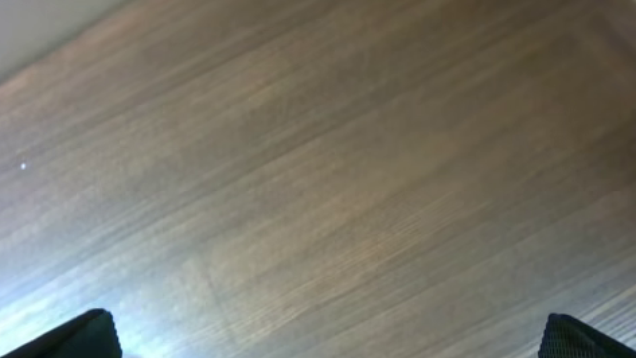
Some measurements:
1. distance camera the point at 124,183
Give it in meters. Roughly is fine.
0.45 m
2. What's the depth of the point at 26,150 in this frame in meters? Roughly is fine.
0.47 m
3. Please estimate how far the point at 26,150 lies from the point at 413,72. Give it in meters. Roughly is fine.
0.42 m
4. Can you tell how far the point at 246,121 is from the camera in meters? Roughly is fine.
0.44 m
